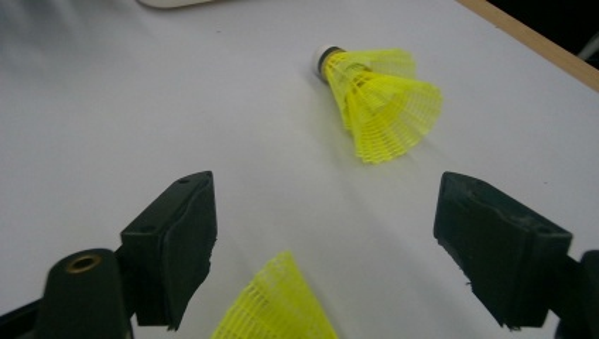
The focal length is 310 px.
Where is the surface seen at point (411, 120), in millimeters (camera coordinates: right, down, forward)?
(82, -35, 222)

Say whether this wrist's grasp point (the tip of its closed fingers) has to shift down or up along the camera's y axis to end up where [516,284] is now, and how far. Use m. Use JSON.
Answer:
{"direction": "down", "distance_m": 0.019}

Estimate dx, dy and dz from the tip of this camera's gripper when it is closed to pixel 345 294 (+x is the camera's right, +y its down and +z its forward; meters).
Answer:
(0.017, 0.062, 0.056)

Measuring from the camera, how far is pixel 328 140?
22.5cm

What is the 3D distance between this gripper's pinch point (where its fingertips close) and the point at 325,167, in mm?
100

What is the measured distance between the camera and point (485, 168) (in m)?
0.235

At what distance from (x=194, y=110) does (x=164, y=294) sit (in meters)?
0.178

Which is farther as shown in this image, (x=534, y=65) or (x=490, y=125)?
(x=534, y=65)

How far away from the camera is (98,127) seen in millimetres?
202

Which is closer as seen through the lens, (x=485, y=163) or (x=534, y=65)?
(x=485, y=163)

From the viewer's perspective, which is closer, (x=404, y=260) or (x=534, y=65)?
(x=404, y=260)

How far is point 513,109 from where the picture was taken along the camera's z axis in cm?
28.1

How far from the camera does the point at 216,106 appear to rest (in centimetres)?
22.7

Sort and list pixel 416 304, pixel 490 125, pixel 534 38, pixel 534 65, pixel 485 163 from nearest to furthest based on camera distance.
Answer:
pixel 416 304 → pixel 485 163 → pixel 490 125 → pixel 534 65 → pixel 534 38

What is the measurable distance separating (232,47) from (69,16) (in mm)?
137

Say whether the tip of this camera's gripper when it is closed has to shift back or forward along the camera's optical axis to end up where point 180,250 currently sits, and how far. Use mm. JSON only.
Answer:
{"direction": "back", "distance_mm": 43}

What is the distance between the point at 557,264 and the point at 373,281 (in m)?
0.118

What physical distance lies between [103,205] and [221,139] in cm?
8.0

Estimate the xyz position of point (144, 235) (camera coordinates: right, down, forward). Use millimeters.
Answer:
(-31, 13, 62)

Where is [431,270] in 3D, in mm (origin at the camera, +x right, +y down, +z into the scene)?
(80, 61, 183)

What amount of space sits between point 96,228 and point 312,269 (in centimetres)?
12.1

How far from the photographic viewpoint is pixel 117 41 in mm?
249

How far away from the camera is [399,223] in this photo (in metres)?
0.197

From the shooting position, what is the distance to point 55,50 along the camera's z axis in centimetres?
23.4

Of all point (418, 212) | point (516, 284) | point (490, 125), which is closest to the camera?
point (516, 284)

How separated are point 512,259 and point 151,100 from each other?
0.745 ft

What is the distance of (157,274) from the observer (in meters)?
0.064
